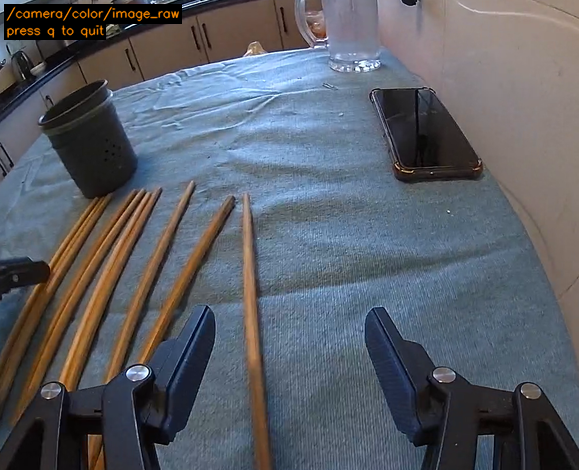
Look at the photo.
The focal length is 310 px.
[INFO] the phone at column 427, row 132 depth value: 257 mm
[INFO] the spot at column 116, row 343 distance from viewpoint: 165 mm
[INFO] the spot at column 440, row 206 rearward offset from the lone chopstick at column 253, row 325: 44 mm
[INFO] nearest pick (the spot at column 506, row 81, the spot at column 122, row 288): The spot at column 122, row 288
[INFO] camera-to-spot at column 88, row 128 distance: 230 mm
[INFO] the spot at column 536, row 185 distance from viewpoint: 289 mm
